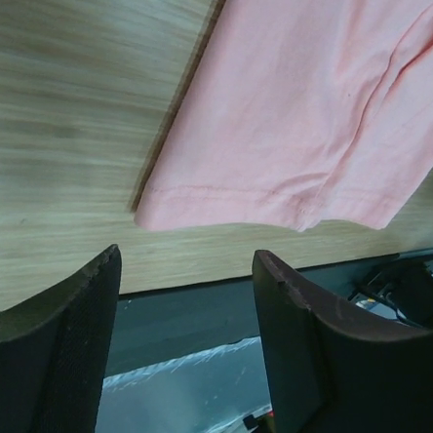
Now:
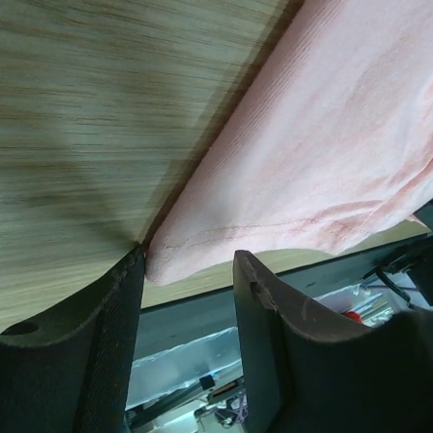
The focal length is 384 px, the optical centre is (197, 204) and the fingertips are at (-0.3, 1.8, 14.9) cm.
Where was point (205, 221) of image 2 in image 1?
[183, 175]
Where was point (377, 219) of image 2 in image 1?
[328, 192]
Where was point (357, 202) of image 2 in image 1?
[307, 174]
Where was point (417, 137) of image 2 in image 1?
[341, 113]
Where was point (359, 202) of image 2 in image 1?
[309, 174]
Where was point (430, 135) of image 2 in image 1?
[351, 112]
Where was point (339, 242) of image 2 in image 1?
[300, 215]
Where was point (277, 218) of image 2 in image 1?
[243, 184]
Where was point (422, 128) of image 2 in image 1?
[343, 105]
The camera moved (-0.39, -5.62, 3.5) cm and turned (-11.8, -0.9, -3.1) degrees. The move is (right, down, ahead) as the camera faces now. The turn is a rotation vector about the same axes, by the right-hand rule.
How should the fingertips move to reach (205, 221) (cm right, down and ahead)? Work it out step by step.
Same point in image 1: (183, 175)
Lens distortion: small
Without the rotation = (183, 175) rotated by (11.8, 0.9, 3.1) degrees = (192, 93)
Parallax in y = 93 - 221 = -128 px
Pixels from centre = 93 - 204 = -111 px
Depth = (focal length * move down - pixels from centre * move ahead) / parallax = (384 * (-5.62) - (-111) * 3.5) / (-128) = (-2158.08 - (-388.5)) / (-128) = -1769.58 / (-128) = 13.8 cm
Right of the camera = (x - centre x) * depth / focal length = (205 - 197) * 13.8 / 384 = 0.3 cm
Down from the camera = (y - centre y) * depth / focal length = (221 - 204) * 13.8 / 384 = 0.6 cm
Offset = (right, down, depth) - fingertips = (0.3, 0.6, 13.8) - (-0.3, 1.8, 14.9) = (0.6, -1.2, -1.1) cm
Would closing now pinch that exact spot? maybe
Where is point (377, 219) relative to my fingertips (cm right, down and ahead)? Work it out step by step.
Same point in image 1: (328, 192)
Lens distortion: small
Without the rotation = (328, 192) rotated by (11.8, 0.9, 3.1) degrees = (341, 119)
Parallax in y = 119 - 219 = -100 px
Pixels from centre = 119 - 204 = -85 px
Depth = (focal length * move down - pixels from centre * move ahead) / parallax = (384 * (-5.62) - (-85) * 3.5) / (-100) = (-2158.08 - (-297.5)) / (-100) = -1860.58 / (-100) = 18.6 cm
Right of the camera = (x - centre x) * depth / focal length = (377 - 197) * 18.6 / 384 = 8.7 cm
Down from the camera = (y - centre y) * depth / focal length = (219 - 204) * 18.6 / 384 = 0.7 cm
Offset = (right, down, depth) - fingertips = (8.7, 0.7, 18.6) - (-0.3, 1.8, 14.9) = (9.0, -1.1, 3.7) cm
Would closing now pinch that exact spot? no
